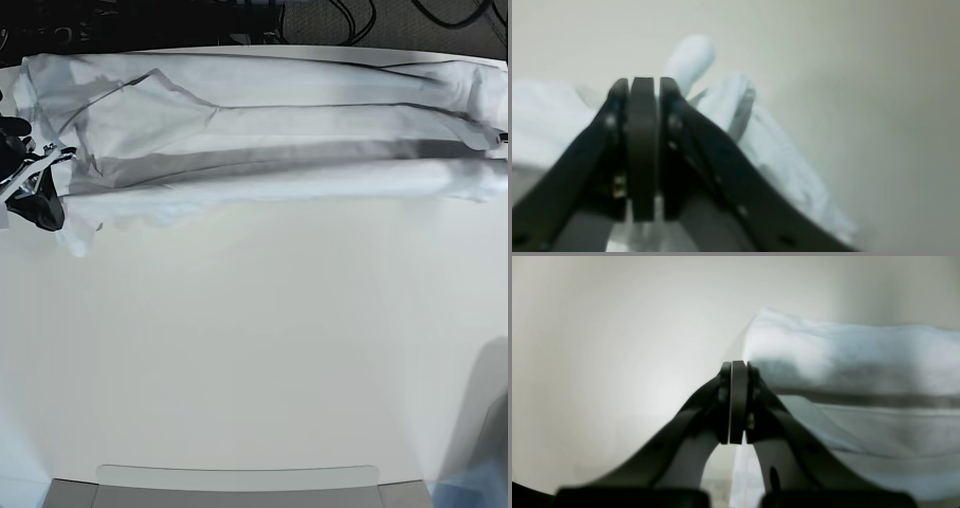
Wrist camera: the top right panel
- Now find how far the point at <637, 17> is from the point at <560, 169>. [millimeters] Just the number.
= 239
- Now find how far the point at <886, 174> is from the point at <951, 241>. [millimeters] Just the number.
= 54
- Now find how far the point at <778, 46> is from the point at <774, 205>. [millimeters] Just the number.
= 226
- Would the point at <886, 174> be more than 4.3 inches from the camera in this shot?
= Yes.
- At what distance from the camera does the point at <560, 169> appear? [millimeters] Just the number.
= 71
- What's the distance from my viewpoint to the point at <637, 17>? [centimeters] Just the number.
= 28.1
